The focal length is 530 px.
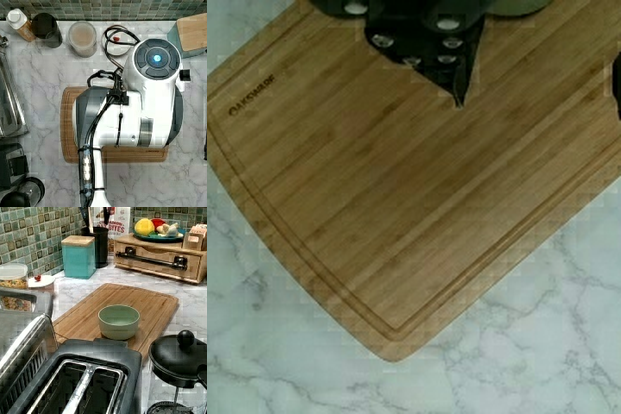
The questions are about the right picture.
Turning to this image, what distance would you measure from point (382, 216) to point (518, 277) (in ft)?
0.41

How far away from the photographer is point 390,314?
0.43 m

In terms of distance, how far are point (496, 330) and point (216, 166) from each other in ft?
0.91

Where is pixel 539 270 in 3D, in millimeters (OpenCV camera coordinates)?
(105, 53, 441)

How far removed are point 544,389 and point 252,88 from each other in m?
0.35

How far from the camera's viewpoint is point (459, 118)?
1.467 ft

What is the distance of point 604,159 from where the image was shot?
1.438 feet

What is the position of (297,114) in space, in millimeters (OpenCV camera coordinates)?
(-100, -79, 462)

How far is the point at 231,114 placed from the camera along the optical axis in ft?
1.55

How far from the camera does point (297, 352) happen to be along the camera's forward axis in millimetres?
450

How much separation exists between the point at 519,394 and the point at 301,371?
0.18 metres

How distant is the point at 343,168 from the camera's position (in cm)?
45.1

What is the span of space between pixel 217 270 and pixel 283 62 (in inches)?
7.36

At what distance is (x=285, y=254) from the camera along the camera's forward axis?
1.475 ft

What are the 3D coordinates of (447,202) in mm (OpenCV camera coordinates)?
(28, -4, 440)

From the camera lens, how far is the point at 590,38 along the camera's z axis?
448mm

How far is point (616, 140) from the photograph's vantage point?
0.44m

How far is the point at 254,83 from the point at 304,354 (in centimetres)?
23.6
